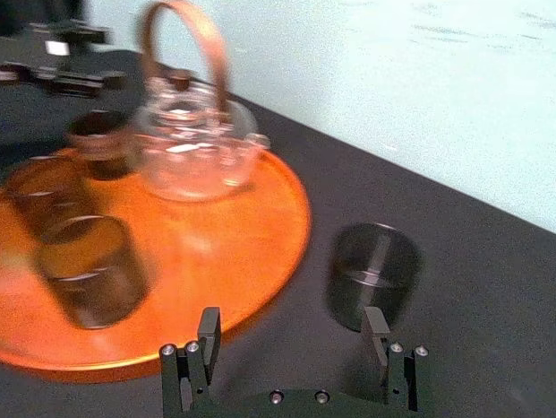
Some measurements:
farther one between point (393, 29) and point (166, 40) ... point (166, 40)
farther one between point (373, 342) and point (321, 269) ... point (321, 269)
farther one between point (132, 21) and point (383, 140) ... point (132, 21)
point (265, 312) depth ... 11.0 in
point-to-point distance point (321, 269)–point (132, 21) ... 29.8 in
